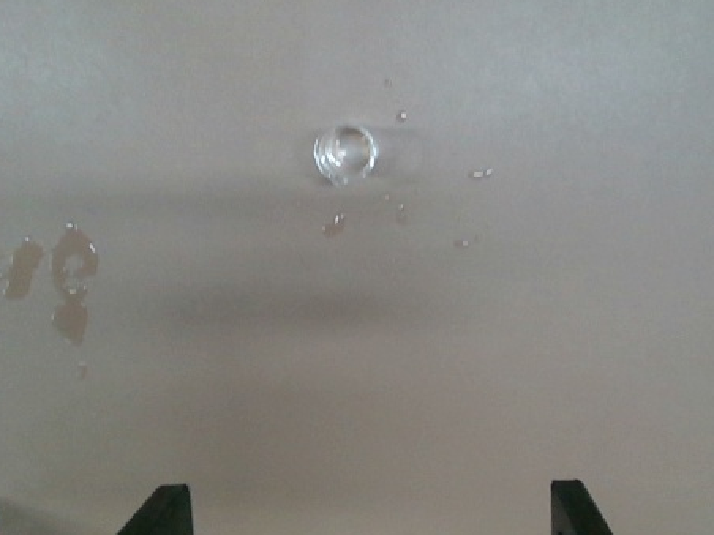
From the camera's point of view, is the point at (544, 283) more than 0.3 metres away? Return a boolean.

True

